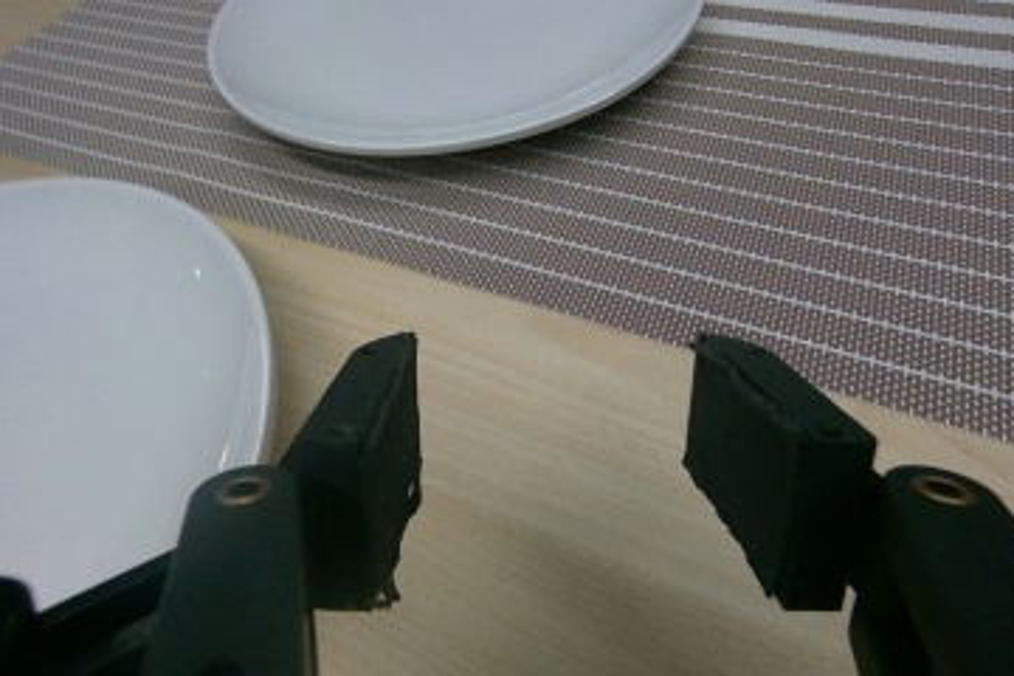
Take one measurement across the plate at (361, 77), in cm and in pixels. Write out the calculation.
Physical size ~ 16.1 cm
Edges: (212, 77), (649, 77)
Apparent size = 649 - 212 = 437 px
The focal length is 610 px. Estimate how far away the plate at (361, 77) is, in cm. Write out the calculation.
Distance from the camera = focal length * physical size / apparent size = 610 * 16.1 / 437 = 22.5 cm
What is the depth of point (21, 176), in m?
0.241
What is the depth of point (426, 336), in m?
0.175
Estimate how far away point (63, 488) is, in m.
0.157
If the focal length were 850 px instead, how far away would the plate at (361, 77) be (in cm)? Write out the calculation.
Distance from the camera = focal length * physical size / apparent size = 850 * 16.1 / 437 = 31.3 cm
